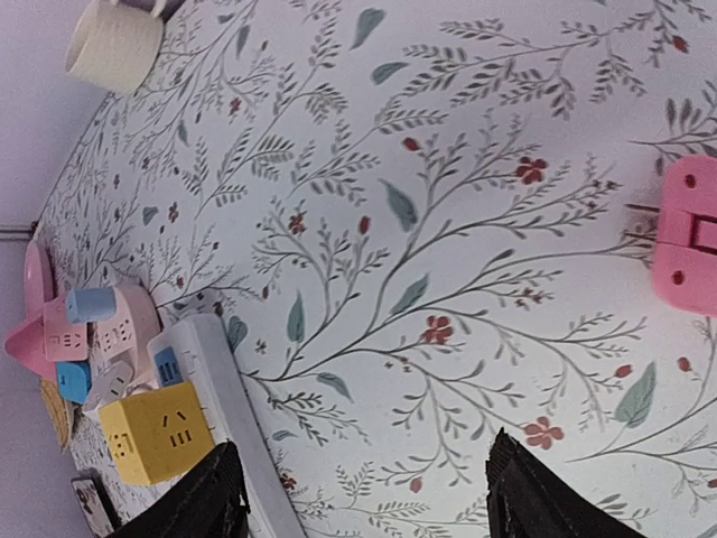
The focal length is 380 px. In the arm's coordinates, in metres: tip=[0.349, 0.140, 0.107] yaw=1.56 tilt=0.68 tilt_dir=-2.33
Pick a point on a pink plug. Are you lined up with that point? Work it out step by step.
Pink plug: at (688, 234)
Where the gripper would land if lowered straight down: (467, 370)
Error right in the picture ≈ 0.103 m
Error up in the picture ≈ 0.062 m
Picture right, in the arm's axes = (cos(yaw), sin(yaw)) = (cos(1.56), sin(1.56)) = (0.011, 1.000)
Picture up, in the arm's axes = (-sin(yaw), cos(yaw)) = (-1.000, 0.011)
Move = error right × picture right + error up × picture up = 0.103 × (0.011, 1.000) + 0.062 × (-1.000, 0.011) = (-0.061, 0.104) m
Target = tip + move = (0.349, 0.140) + (-0.061, 0.104) = (0.288, 0.244) m
Distance to move = √((-0.061)² + 0.104²) = 0.121 m
Lined up (within 0.02 m)? 0.121 ≥ 0.02, so no
